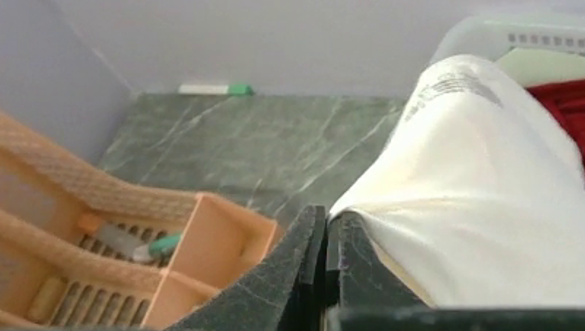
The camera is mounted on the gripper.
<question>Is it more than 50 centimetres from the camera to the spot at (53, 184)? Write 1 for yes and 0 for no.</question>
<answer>1</answer>
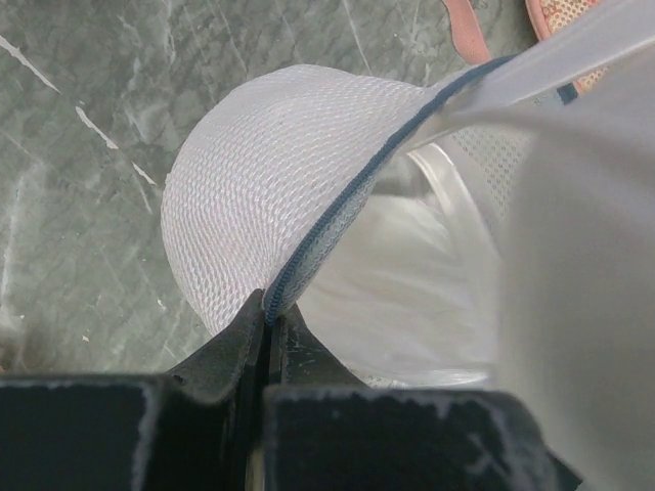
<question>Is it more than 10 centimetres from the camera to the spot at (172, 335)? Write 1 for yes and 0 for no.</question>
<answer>1</answer>
